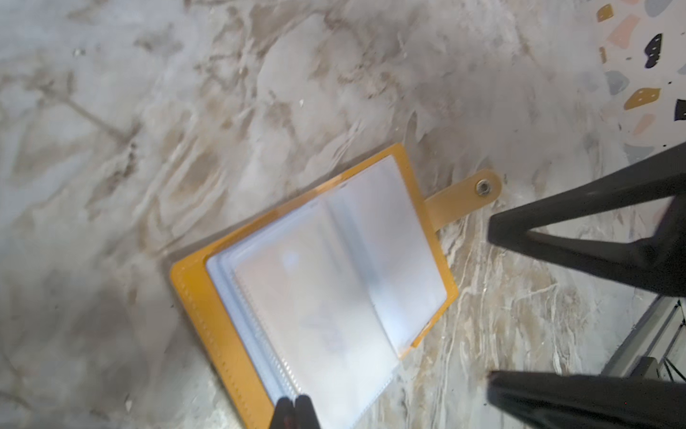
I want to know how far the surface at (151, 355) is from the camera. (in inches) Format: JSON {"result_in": 4.3}
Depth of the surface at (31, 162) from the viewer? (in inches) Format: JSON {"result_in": 3.8}
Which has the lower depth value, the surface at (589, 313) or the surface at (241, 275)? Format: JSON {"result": "surface at (241, 275)"}
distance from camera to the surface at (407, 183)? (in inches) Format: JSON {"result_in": 8.4}
